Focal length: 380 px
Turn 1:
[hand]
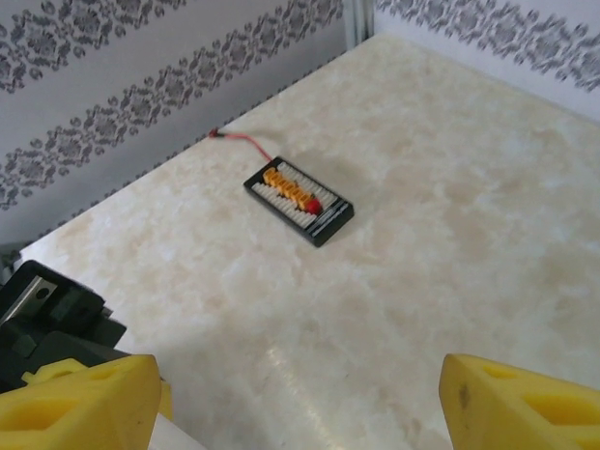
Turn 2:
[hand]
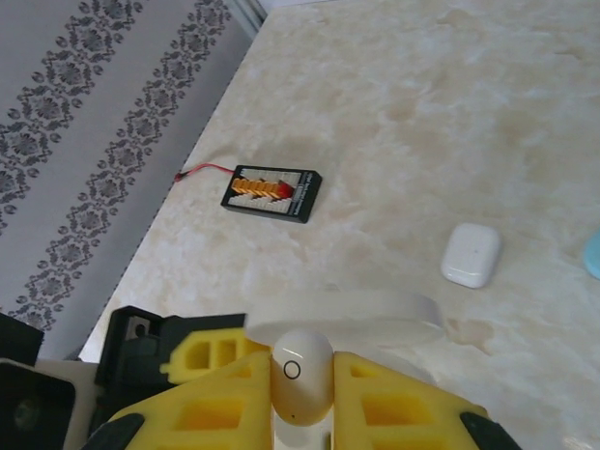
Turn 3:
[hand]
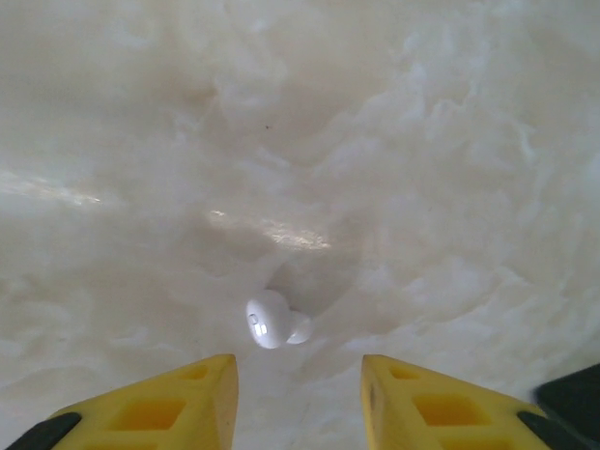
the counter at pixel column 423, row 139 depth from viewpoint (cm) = 15.8
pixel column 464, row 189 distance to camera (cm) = 16.7
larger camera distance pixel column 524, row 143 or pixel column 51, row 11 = pixel column 524, row 143
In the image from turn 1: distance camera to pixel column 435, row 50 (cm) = 62.8
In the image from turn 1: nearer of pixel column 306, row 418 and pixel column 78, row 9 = pixel column 306, row 418
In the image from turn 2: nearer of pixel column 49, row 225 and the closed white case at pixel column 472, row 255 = closed white case at pixel column 472, row 255
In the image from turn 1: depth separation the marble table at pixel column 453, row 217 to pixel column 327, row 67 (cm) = 23.0
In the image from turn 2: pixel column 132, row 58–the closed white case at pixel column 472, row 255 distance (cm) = 57.9
